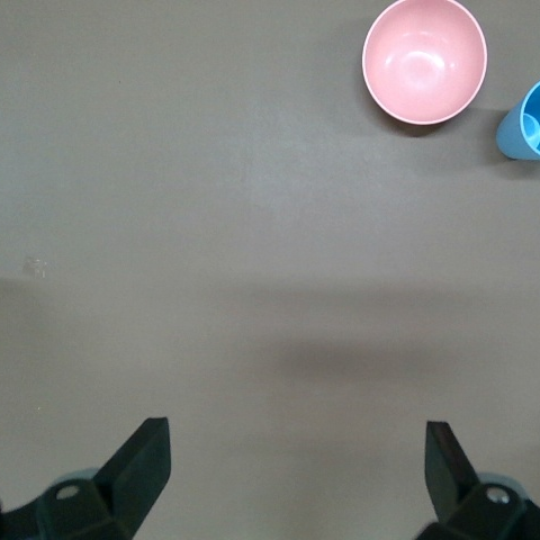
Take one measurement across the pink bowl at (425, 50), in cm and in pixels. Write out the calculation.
Real size: about 13.6 cm
Edge pixels: (362, 62), (486, 62)
Apparent size = 486 - 362 = 124 px
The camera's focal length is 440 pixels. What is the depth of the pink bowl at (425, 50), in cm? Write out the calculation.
Depth = focal length * real size / apparent size = 440 * 13.6 / 124 = 48.3 cm
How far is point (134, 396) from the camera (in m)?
0.586
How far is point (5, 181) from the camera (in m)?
0.551
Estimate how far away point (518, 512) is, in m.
0.098
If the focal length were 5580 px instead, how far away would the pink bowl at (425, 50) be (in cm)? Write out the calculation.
Depth = focal length * real size / apparent size = 5580 * 13.6 / 124 = 612.0 cm
